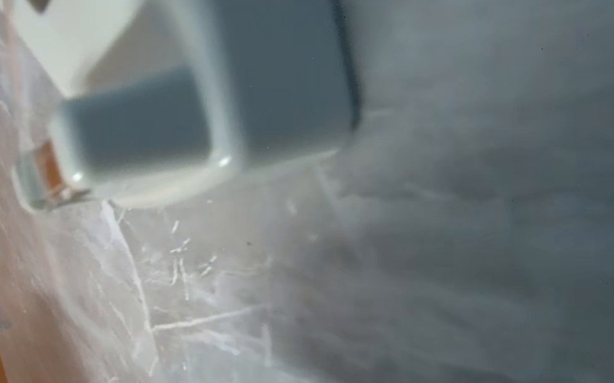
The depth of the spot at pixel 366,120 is 7.3cm.
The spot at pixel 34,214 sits 22.8cm from the camera.
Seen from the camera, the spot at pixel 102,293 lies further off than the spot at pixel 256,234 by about 7.9cm.
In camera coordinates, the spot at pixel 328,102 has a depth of 6.7cm.
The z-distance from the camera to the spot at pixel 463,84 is 6.4cm.
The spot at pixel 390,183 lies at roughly 7.3cm from the camera.
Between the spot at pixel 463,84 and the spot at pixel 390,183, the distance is 1.7cm.
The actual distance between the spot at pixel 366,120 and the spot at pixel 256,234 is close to 3.7cm.
